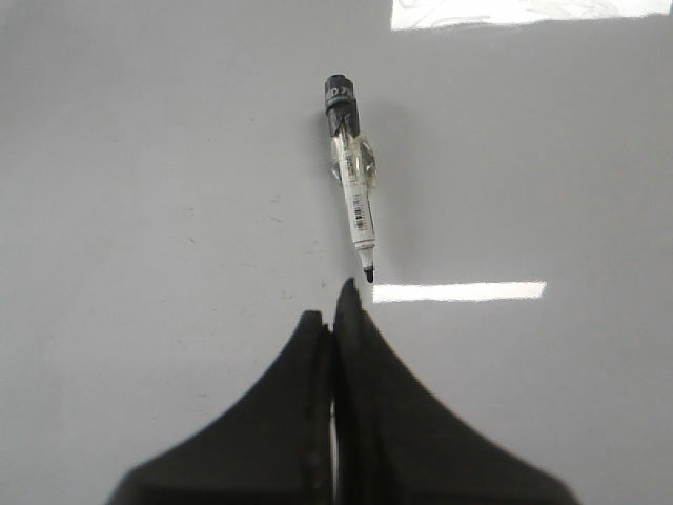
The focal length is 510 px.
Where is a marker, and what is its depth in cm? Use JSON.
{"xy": [353, 167], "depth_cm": 32.7}
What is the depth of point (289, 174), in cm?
35.1
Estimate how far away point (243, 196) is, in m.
0.349
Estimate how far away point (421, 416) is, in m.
0.077
